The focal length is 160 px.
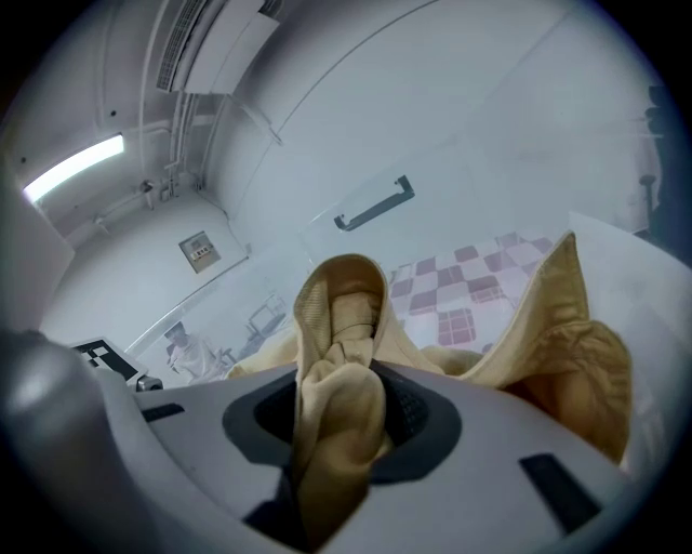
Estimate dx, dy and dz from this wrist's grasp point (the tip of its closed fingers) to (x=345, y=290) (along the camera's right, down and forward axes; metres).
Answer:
(0.007, -0.045, 0.017)

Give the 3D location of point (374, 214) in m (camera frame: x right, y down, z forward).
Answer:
(0.064, -0.142, 0.336)

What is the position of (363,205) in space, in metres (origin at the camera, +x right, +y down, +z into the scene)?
(0.040, -0.157, 0.320)

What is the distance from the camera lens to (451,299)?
317mm

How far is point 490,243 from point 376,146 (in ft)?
3.56

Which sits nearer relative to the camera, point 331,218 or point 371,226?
point 331,218

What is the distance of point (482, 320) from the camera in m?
0.23

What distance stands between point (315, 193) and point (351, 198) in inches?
52.73

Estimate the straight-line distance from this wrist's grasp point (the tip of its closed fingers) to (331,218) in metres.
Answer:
0.31

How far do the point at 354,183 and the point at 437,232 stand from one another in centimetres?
108.2

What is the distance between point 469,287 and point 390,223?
0.23 m

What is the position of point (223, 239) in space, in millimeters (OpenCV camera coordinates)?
(-1993, -673, 2282)

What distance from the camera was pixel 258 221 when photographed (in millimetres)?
2013

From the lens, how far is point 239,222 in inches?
87.96

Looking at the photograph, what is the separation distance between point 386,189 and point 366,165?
1088 mm

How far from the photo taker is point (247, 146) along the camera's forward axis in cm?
140.8

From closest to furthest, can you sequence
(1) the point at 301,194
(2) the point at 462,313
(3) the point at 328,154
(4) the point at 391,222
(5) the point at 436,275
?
(2) the point at 462,313 → (4) the point at 391,222 → (5) the point at 436,275 → (3) the point at 328,154 → (1) the point at 301,194

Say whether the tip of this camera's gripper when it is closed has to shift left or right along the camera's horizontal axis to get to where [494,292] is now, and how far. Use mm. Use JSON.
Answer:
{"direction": "right", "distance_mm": 301}

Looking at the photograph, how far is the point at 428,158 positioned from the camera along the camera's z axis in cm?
23.5

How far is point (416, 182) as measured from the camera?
0.27m

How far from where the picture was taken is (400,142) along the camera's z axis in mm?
897

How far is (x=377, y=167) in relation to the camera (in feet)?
3.53

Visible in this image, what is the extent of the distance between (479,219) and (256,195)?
2.23 meters

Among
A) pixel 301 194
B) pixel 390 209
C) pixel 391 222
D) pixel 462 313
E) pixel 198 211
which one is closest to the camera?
pixel 462 313

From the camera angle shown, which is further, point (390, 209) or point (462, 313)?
point (390, 209)

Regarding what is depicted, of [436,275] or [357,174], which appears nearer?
[436,275]
